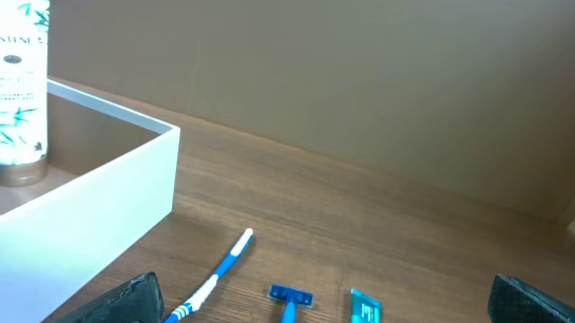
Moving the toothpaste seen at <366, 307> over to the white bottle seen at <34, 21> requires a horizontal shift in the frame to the left.
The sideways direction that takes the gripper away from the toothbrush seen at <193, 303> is right.
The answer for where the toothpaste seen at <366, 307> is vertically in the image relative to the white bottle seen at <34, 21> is down.
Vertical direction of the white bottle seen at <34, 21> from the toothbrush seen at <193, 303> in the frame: up
